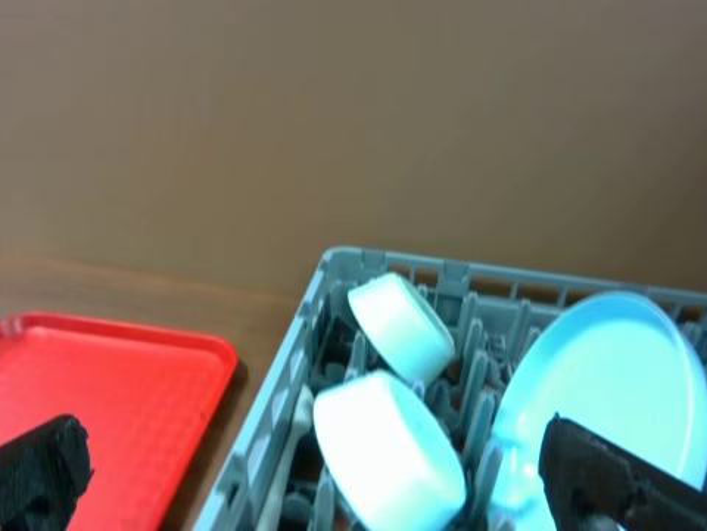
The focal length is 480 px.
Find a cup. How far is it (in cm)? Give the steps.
Location: (404, 329)
Edges: (369, 282), (438, 375)
Span in the image = √((438 - 369)² + (375 - 282)²) = 116 px
Physical span ≈ 10.4 cm
Depth = focal length · physical span / span in the image = 480 · 10.4 / 116 = 43.0 cm
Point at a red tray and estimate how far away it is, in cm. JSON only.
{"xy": [130, 376], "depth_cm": 49.9}
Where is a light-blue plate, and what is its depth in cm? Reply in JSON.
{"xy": [610, 370], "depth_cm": 31.6}
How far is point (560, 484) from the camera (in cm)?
8.8
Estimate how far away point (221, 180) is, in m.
0.618
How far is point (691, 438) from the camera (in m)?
0.210
